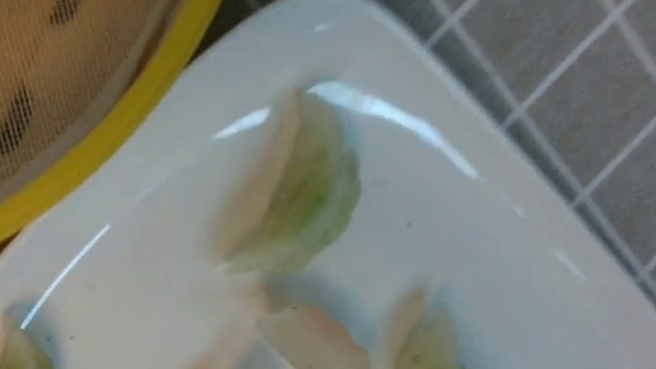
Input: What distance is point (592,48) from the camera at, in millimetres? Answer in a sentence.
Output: Measured from the camera, point (592,48) is 325 mm away.
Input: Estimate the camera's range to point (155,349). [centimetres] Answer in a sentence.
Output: The z-distance from the camera to point (155,349) is 26.6 cm.
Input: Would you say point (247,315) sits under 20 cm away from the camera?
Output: no
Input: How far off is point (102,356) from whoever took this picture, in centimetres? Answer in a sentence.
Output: The estimated depth of point (102,356) from the camera is 26.1 cm.
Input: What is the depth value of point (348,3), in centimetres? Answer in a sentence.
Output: Point (348,3) lies at roughly 25.8 cm from the camera.
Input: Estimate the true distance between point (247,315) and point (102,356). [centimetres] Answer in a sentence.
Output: Measured in 3D, the distance from point (247,315) to point (102,356) is 4.7 cm.
